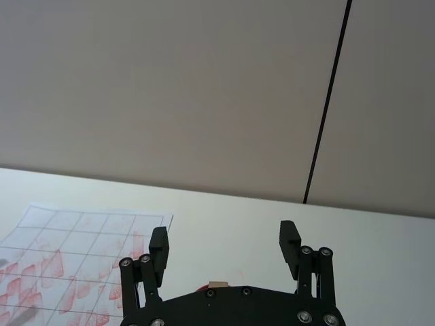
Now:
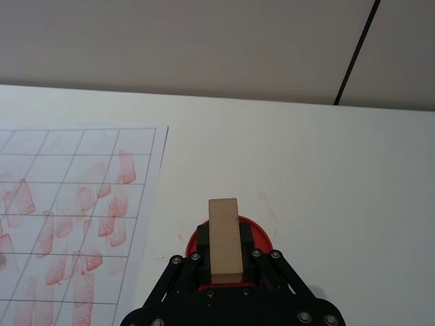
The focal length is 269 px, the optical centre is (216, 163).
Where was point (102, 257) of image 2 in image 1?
[109, 316]
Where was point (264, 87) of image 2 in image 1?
[248, 188]
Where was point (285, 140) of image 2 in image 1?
[261, 230]
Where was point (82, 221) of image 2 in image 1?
[98, 286]
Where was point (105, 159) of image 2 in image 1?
[121, 238]
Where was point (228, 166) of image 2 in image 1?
[215, 249]
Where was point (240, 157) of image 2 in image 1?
[225, 242]
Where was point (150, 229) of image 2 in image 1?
hidden
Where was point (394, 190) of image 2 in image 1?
[345, 276]
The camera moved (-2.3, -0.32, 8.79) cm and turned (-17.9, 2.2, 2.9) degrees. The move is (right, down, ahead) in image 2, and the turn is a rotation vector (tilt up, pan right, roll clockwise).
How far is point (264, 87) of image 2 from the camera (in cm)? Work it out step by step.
Same point in image 1: (248, 188)
Lens distortion: small
Without the rotation = (248, 188) rotated by (17.9, -2.2, -2.9) degrees = (237, 102)
Shift in x = 237 - 264 = -27 px
Pixels from centre = 237 - 216 = 21 px
Depth = (focal length * move right - pixels from centre * move ahead) / shift = (269 * (-2.3) - 21 * 8.79) / (-27) = (-618.7 - 184.59) / (-27) = -803.29 / (-27) = 29.8 cm
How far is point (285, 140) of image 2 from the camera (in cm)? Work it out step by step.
Same point in image 1: (261, 230)
Lens distortion: small
Without the rotation = (261, 230) rotated by (17.9, -2.2, -2.9) degrees = (250, 142)
Shift in x = 250 - 285 = -35 px
Pixels from centre = 250 - 216 = 34 px
Depth = (focal length * move right - pixels from centre * move ahead) / shift = (269 * (-2.3) - 34 * 8.79) / (-35) = (-618.7 - 298.86) / (-35) = -917.56 / (-35) = 26.2 cm
